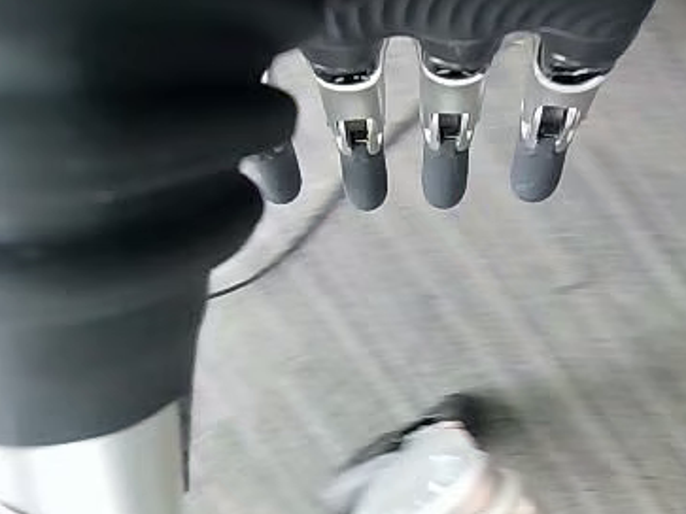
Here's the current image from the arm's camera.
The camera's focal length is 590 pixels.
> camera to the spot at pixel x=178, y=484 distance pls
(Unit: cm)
8 centimeters
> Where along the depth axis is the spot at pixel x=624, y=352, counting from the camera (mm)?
586 millimeters
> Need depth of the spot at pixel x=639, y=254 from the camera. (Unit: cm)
57 centimeters
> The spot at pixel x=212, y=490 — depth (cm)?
70 centimeters
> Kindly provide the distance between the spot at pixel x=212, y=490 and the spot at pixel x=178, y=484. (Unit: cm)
68 centimeters
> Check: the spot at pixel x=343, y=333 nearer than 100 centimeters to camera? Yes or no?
yes
